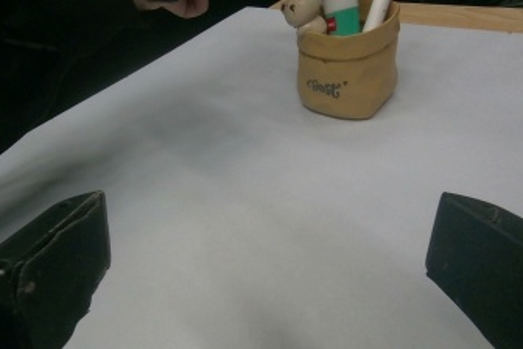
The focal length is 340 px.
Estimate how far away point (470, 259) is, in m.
0.074
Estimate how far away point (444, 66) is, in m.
0.311
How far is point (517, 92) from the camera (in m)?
0.260
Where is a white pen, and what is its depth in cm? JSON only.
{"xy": [374, 19], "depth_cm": 24.9}
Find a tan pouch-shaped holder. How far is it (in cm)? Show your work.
Pixel: (346, 64)
Opposite edges: (299, 59), (394, 59)
Apparent size = 394 − 299 = 95 px
Real size ≈ 7.4 cm
Depth = focal length × real size ÷ apparent size = 340 × 7.4 ÷ 95 = 26.5 cm
